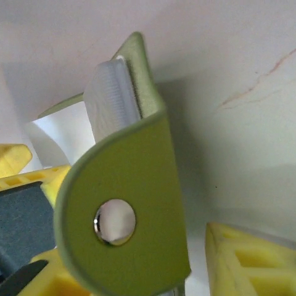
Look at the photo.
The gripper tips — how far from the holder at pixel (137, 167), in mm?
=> 42 mm.
